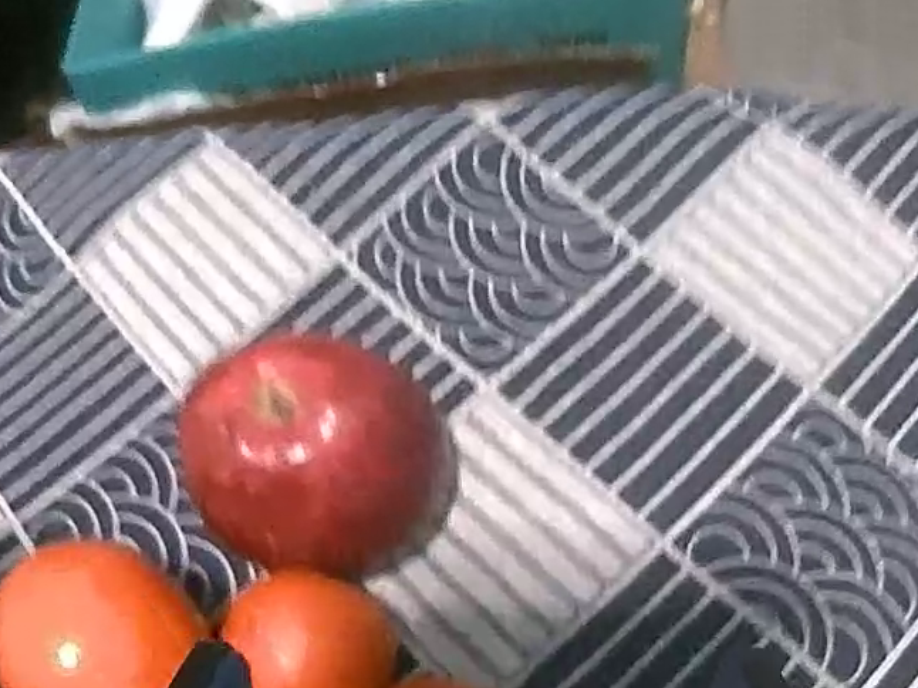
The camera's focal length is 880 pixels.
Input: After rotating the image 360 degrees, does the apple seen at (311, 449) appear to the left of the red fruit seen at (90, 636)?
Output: no
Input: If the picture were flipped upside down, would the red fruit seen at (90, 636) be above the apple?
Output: yes
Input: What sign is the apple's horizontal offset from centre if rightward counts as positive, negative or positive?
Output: negative
